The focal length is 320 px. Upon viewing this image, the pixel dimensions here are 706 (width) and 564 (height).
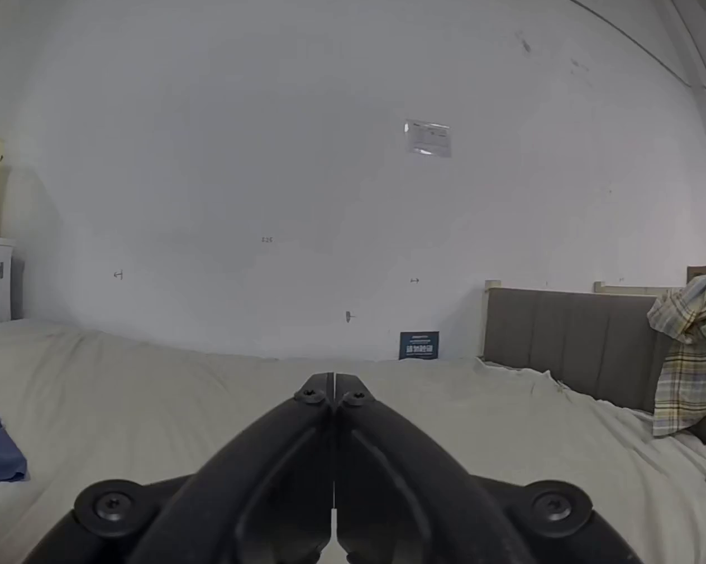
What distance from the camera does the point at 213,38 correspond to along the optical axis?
1097mm

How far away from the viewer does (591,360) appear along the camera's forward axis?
67.6cm

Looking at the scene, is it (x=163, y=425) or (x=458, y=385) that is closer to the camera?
(x=163, y=425)

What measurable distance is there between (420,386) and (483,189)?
3.082 ft

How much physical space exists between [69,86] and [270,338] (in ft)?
5.469

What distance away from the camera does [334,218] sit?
1.238m

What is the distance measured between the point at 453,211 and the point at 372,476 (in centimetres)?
137.2

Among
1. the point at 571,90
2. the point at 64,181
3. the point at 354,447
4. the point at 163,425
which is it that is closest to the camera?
the point at 354,447

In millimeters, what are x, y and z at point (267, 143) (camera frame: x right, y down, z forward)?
(-347, -564, 1179)

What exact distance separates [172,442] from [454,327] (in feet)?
3.794

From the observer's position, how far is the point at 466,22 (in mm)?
1325

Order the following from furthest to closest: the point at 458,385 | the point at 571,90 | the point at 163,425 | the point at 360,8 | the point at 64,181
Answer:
the point at 571,90
the point at 360,8
the point at 64,181
the point at 458,385
the point at 163,425

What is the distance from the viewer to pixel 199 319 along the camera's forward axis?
115.5cm

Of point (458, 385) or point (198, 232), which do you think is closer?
point (458, 385)

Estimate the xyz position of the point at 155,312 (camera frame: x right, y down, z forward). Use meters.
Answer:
(-0.791, 0.147, 1.123)

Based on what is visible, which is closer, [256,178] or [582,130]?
[256,178]

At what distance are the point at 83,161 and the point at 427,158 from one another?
1591 mm

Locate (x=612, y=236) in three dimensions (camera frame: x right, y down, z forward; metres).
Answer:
(1.604, -0.213, 1.530)

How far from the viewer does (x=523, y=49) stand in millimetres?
1396

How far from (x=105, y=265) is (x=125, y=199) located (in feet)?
0.970

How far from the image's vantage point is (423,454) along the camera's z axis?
0.068 metres

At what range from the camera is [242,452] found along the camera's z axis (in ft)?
0.222

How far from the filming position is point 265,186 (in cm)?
118.5
